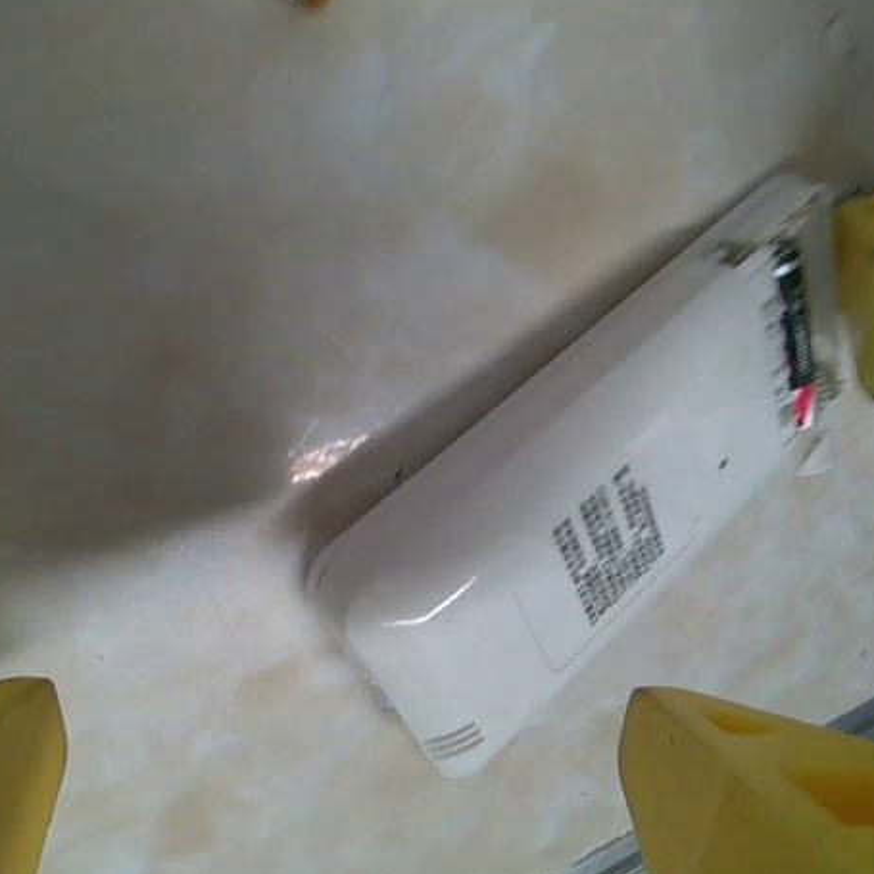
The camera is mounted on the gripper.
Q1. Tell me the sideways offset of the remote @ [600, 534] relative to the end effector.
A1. right 4.4 centimeters

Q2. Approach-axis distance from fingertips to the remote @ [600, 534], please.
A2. approx. 4.2 centimeters

